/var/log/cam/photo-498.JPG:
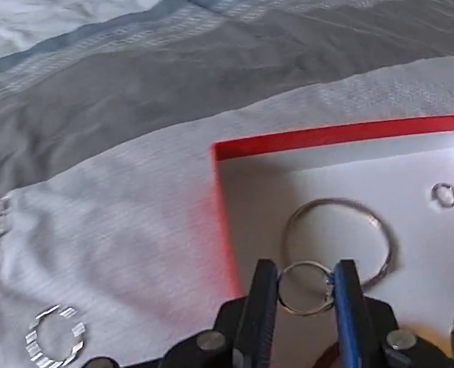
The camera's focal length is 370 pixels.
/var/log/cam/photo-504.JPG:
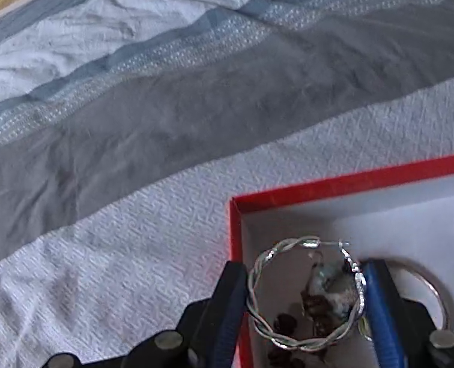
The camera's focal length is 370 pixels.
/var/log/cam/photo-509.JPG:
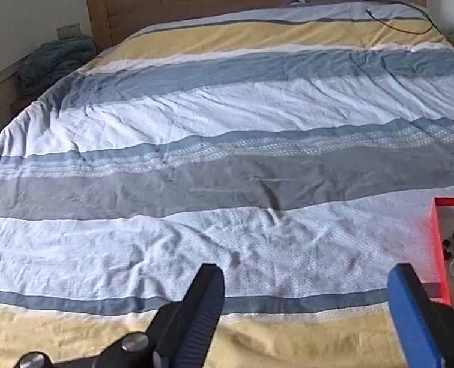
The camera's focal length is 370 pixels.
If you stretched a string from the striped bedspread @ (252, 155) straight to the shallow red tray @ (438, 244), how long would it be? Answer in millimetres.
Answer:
390
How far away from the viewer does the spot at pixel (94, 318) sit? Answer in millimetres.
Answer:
437
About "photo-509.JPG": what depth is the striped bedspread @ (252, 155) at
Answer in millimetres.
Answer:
700
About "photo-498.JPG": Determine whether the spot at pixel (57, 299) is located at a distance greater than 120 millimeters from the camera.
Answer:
Yes.
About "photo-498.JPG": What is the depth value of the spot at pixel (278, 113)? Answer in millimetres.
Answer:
290
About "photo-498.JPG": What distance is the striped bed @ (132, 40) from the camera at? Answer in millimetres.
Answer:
389
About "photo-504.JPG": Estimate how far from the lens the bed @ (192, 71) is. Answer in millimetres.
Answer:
345
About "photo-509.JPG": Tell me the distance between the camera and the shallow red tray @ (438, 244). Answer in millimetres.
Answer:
401
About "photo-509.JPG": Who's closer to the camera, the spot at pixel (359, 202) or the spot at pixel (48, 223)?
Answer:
spot at pixel (359, 202)
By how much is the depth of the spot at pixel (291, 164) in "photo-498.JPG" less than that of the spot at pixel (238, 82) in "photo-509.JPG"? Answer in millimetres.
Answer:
841
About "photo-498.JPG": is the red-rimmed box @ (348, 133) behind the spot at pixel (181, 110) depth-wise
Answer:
No.
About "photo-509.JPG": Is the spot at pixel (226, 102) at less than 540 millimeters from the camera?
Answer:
No.
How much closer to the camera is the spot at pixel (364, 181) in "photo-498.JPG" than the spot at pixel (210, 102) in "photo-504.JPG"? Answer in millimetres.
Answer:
54
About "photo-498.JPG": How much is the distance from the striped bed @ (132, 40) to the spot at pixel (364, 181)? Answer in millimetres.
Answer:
298
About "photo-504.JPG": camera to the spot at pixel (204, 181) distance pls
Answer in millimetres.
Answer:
246
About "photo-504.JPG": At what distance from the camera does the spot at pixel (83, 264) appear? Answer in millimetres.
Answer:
232
